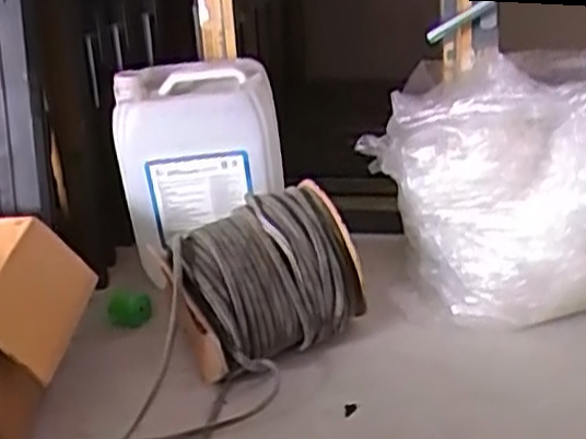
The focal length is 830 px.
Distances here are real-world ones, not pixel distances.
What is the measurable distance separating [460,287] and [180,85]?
1.956 ft

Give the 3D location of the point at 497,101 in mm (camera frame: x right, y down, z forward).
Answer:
(312, -181, 1258)

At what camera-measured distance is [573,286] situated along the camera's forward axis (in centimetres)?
131.4

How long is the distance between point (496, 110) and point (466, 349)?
14.89 inches

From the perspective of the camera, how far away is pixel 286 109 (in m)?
2.160

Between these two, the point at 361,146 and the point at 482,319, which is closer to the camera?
the point at 482,319

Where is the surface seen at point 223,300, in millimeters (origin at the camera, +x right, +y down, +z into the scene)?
(-109, 128, 1312)

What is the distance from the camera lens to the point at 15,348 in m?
1.356

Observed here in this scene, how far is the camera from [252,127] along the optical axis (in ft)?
4.814

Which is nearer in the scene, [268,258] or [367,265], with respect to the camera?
[268,258]

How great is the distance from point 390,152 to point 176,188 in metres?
0.401

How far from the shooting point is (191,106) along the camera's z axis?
4.759 ft

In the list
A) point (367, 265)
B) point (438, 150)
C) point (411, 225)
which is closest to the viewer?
point (438, 150)

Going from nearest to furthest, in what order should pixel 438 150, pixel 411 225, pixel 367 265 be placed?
pixel 438 150, pixel 411 225, pixel 367 265

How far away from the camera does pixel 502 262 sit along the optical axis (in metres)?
1.317

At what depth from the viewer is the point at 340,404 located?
4.256 feet

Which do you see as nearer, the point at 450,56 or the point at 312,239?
the point at 312,239

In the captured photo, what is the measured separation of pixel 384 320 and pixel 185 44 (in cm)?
77.0

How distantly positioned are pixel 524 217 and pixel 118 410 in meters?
0.771

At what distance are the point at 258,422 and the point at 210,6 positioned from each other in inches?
35.58

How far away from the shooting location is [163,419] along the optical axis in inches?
54.97

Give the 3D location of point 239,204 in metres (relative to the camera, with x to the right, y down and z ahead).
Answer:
(-0.093, -0.026, 1.473)

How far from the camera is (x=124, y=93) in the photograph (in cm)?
147.0
